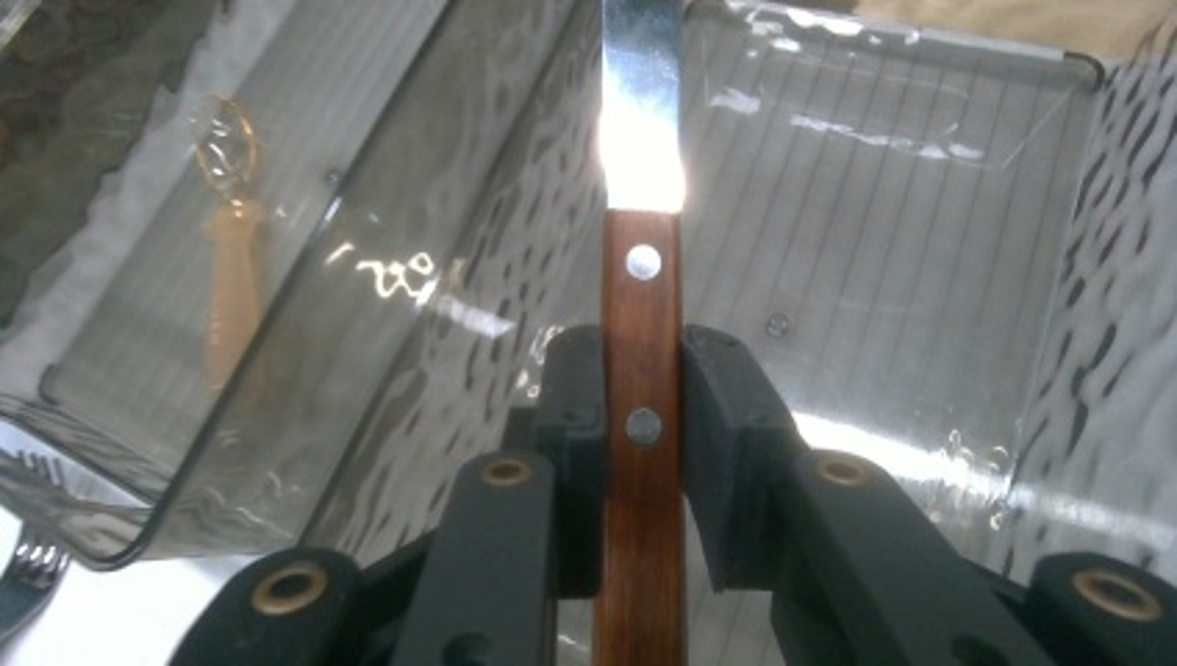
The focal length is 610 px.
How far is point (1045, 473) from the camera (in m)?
0.154
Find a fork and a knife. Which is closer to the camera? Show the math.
Fork: at (37, 561), depth ≈ 21.6 cm
Knife: at (639, 611), depth ≈ 8.1 cm
Comparison: 8.1 < 21.6
Answer: knife
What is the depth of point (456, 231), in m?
0.207
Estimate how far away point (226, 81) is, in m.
0.271
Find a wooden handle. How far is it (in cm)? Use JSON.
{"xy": [234, 312], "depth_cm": 23.3}
